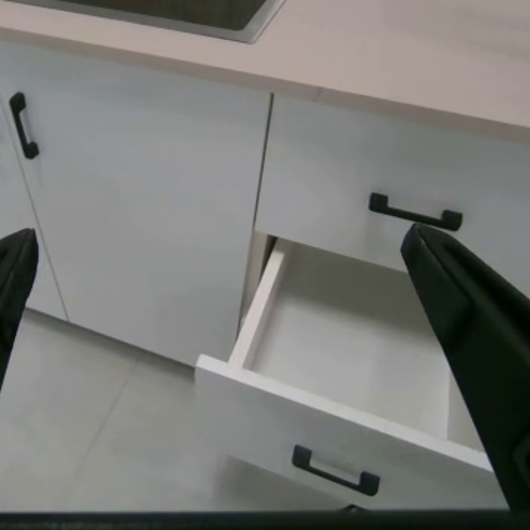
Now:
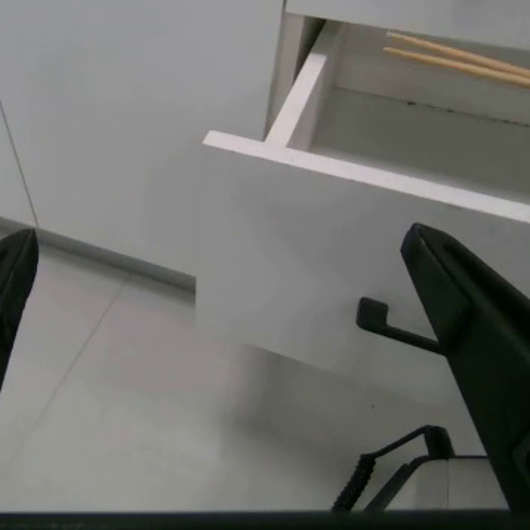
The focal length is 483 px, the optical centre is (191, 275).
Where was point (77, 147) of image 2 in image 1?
[103, 278]
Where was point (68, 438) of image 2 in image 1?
[96, 495]
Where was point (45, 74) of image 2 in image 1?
[81, 235]
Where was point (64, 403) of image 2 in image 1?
[91, 466]
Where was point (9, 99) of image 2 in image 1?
[52, 244]
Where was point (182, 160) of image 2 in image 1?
[184, 297]
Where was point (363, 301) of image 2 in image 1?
[296, 447]
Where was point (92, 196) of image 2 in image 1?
[113, 307]
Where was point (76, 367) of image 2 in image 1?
[100, 436]
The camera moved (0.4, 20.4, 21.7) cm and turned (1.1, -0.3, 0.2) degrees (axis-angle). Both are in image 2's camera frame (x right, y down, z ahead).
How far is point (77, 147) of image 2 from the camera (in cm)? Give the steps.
Match in image 1: (103, 278)
Lens distortion: small
Without the rotation = (103, 278) rotated by (-1.1, 0.3, -0.2) degrees = (106, 288)
Shift in y = 288 - 147 = 141 px
Pixels from centre = 288 - 275 = 13 px
Depth = (focal length · move down - pixels from centre · move ahead) / shift = (483 · 20.4 - 13 · 21.7) / 141 = (9853.2 - 282.1) / 141 = 9571.1 / 141 = 67.9 cm
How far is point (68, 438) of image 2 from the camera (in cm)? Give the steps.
Match in image 1: (96, 495)
Lens distortion: small
Without the rotation = (96, 495) rotated by (-1.1, 0.3, -0.2) degrees = (99, 506)
Shift in y = 506 - 438 = 68 px
Pixels from centre = 506 - 275 = 231 px
Depth = (focal length · move down - pixels from centre · move ahead) / shift = (483 · 20.4 - 231 · 21.7) / 68 = (9853.2 - 5012.7) / 68 = 4840.5 / 68 = 71.2 cm
